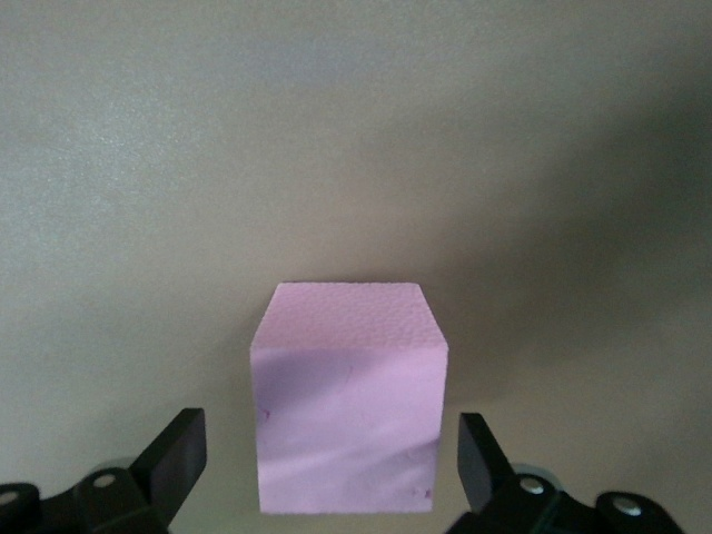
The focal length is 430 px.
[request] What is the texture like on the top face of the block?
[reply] The top face looks bumpy, with a fine pebbled or dimpled texture.
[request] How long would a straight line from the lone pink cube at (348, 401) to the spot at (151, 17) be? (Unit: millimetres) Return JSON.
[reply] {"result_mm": 151}
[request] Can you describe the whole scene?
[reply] A pale pink block sits on a plain greyish-beige surface, with two black gripper fingers reaching in from the lower left and lower right. The lighting is uneven, and a soft dark shadow spreads across the right side.
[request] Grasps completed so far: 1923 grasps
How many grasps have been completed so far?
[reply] 1923 grasps
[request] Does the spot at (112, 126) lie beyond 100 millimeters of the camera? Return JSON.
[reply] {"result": true}
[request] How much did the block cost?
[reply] I can't tell the block's price from the photo.
